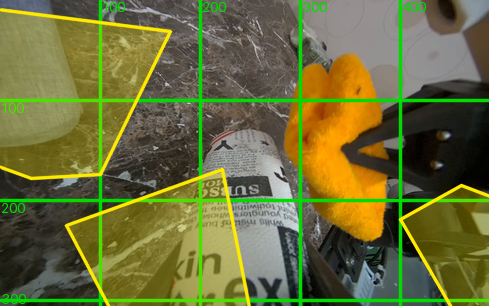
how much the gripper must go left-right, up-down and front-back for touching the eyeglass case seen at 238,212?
Left: 0.2 cm, up: 2.7 cm, back: 0.1 cm
